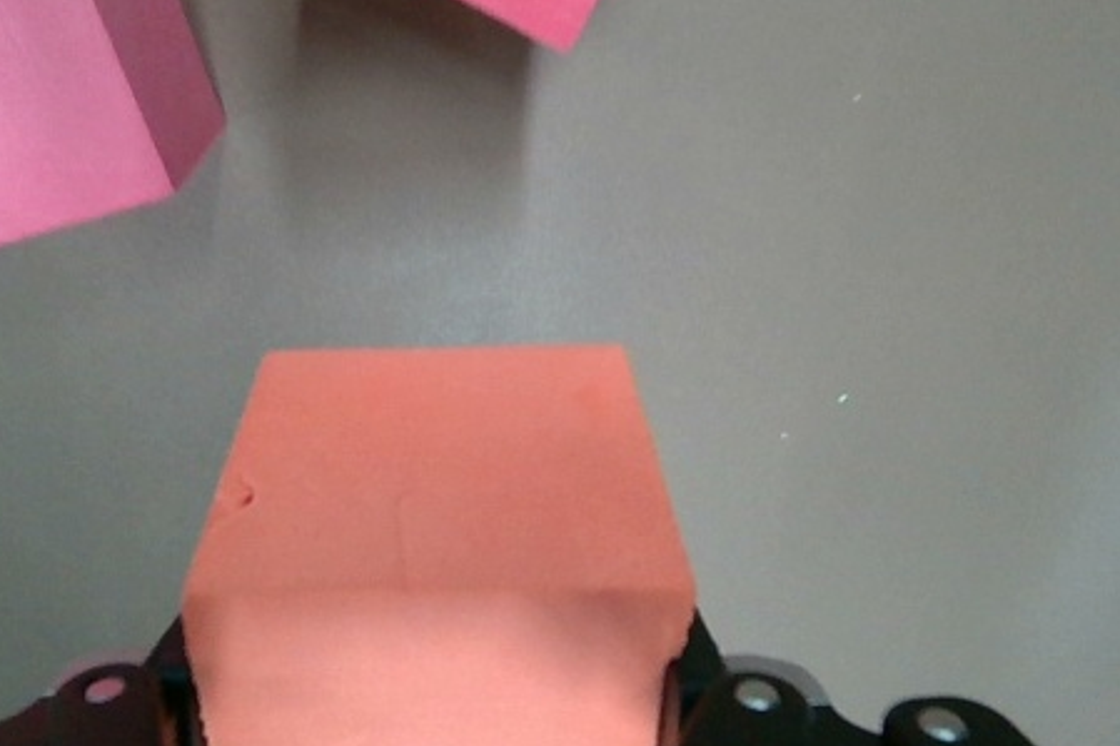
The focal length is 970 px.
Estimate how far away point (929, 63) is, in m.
0.267
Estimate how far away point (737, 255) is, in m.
0.285
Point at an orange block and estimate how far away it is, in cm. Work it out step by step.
Pixel: (442, 587)
Opposite edges: (185, 601), (692, 601)
Size in pixels = 692 - 185 = 507 px
True size: about 6.0 cm
Depth = focal length * true size / size in pixels = 970 * 6.0 / 507 = 11.5 cm
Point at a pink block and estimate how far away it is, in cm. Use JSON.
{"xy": [6, 76], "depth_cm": 19.0}
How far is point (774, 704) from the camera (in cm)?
11.1
